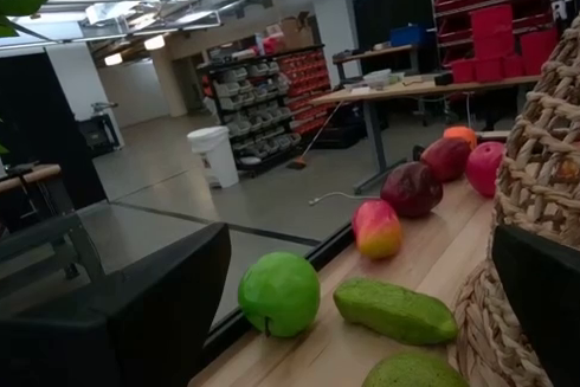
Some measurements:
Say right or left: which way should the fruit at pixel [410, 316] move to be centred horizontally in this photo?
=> left
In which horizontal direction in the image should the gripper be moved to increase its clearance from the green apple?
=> right
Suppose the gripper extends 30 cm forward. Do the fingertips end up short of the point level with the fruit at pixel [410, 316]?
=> no
